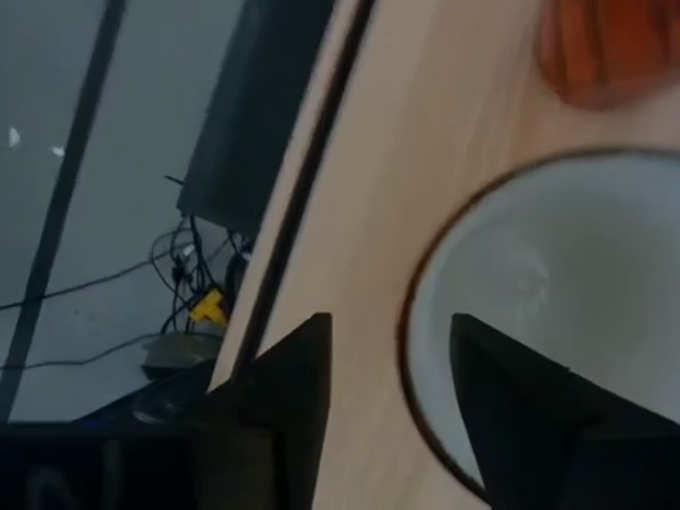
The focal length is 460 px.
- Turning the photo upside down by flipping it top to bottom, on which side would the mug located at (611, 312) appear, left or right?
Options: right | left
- right
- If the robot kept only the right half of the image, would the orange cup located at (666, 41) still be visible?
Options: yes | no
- yes
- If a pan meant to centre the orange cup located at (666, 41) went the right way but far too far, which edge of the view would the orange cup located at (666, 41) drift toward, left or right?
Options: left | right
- left
